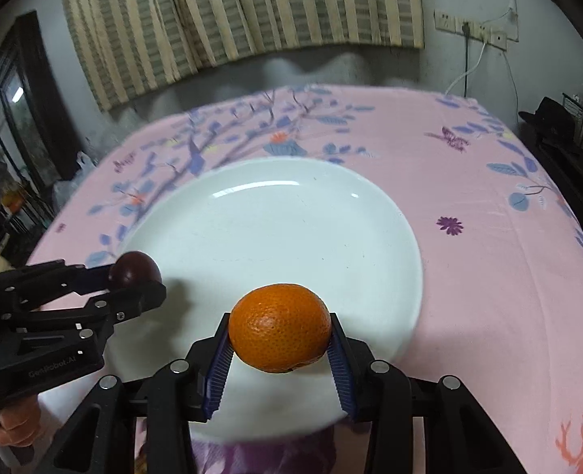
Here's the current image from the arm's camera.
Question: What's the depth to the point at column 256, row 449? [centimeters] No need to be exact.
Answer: Estimated at 11 cm.

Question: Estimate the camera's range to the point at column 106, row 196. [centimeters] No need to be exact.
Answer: 36 cm.

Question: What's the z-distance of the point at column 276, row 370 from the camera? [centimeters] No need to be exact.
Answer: Depth: 9 cm.

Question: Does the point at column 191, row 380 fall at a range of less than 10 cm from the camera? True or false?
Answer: true

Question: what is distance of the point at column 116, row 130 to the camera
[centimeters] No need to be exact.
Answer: Its depth is about 98 cm.

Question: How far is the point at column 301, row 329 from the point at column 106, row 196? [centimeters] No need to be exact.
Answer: My estimate is 45 cm.

